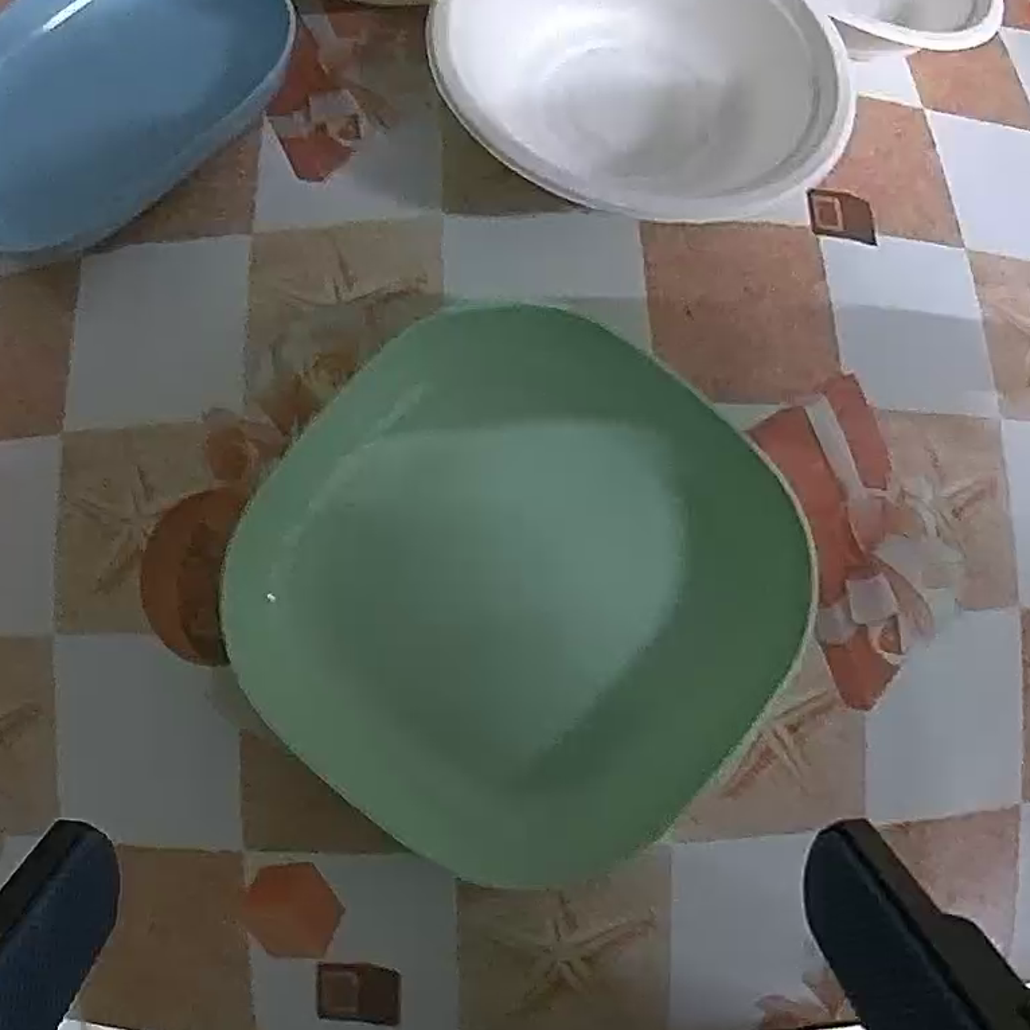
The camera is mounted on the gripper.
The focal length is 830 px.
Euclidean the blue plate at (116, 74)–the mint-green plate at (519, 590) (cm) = 25.3
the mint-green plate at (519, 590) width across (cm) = 14.2
